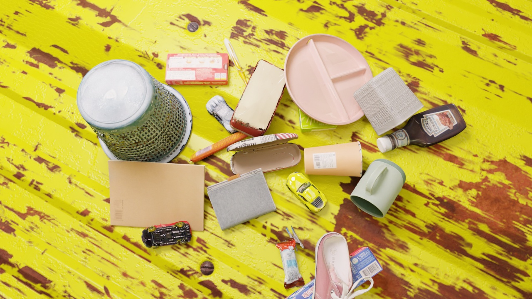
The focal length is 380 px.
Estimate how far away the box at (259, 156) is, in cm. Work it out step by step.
Endpoints: (230, 163), (299, 149)
Actual span ≈ 15.8 cm
Span in pixels = √((299 − 230)² + (163 − 149)²) = 70 px
Depth = focal length × actual span / span in pixels = 380 × 15.8 / 70 = 85.8 cm
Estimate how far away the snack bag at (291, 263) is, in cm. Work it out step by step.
Endpoints: (285, 240), (295, 286)
Actual span ≈ 9.9 cm
Span in pixels = √((295 − 285)² + (286 − 240)²) = 47 px
Depth = focal length × actual span / span in pixels = 380 × 9.9 / 47 = 80.0 cm
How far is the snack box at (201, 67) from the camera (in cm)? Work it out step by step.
Endpoints: (165, 68), (228, 68)
Actual span ≈ 15.4 cm
Span in pixels = 228 − 165 = 63 px
Depth = focal length × actual span / span in pixels = 380 × 15.4 / 63 = 92.9 cm
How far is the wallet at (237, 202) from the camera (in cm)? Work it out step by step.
Endpoints: (213, 209), (268, 188)
Actual span ≈ 13.1 cm
Span in pixels = √((268 − 213)² + (209 − 188)²) = 59 px
Depth = focal length × actual span / span in pixels = 380 × 13.1 / 59 = 84.4 cm
